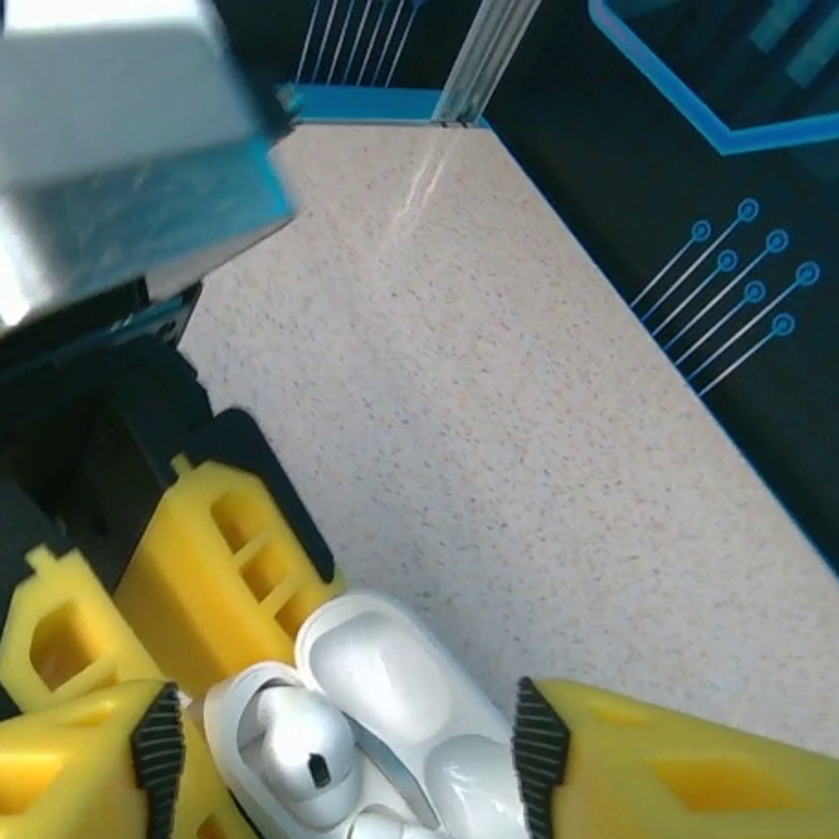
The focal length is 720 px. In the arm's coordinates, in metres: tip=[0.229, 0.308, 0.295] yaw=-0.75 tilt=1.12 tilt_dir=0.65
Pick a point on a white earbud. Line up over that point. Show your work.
White earbud: pixel (311, 762)
Going straight down, the gripper lands at: (298, 756)
Offset right in the picture ~ 0.003 m
Offset up in the picture ~ 0.000 m
Picture right, in the arm's axes = (cos(yaw), sin(yaw)) = (cos(-0.75), sin(-0.75)) = (0.732, -0.682)
Picture up, in the arm's axes = (-sin(yaw), cos(yaw)) = (0.682, 0.732)
Move = offset right * picture right + offset up * picture up = 0.003 * (0.732, -0.682) + 0.000 * (0.682, 0.732) = (0.002, -0.002) m
Goal = tip + move = (0.229, 0.308) + (0.002, -0.002) = (0.231, 0.306) m
Length of the move = sqrt(0.002**2 + (-0.002)**2) = 0.003 m
Lined up before the move (within 0.02 m)? 0.003 < 0.02, so yes
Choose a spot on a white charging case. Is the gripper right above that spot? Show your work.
White charging case: pixel (364, 652)
Going straight down, the gripper lands at: (298, 756)
Offset right in the picture ~ 0.011 m
Offset up in the picture ~ 0.017 m
Picture right, in the arm's axes = (cos(yaw), sin(yaw)) = (cos(-0.75), sin(-0.75)) = (0.732, -0.682)
Picture up, in the arm's axes = (-sin(yaw), cos(yaw)) = (0.682, 0.732)
Move = offset right * picture right + offset up * picture up = 0.011 * (0.732, -0.682) + 0.017 * (0.682, 0.732) = (0.020, 0.005) m
Goal = tip + move = (0.229, 0.308) + (0.020, 0.005) = (0.249, 0.313) m
Length of the move = sqrt(0.020**2 + 0.005**2) = 0.021 m
Lined up (within 0.02 m)? 0.021 >= 0.02, so no
